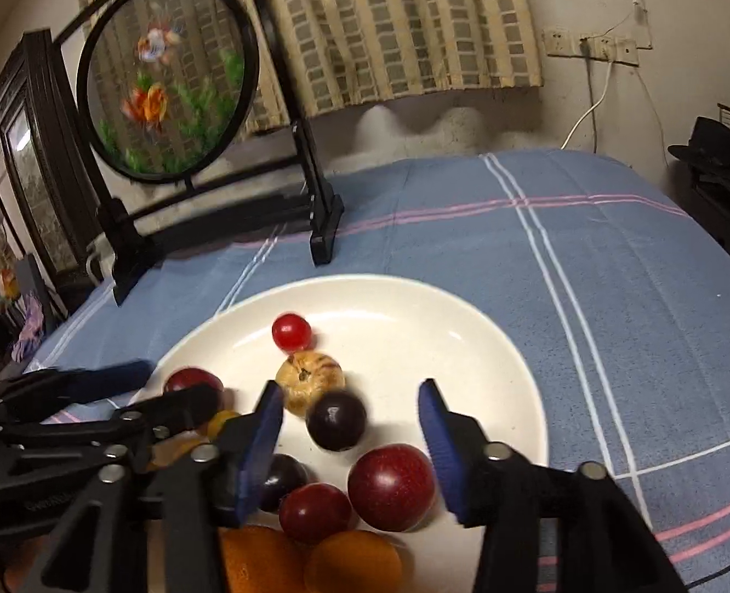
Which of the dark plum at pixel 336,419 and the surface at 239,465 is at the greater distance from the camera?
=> The dark plum at pixel 336,419.
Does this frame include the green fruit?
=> No.
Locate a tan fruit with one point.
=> 309,378
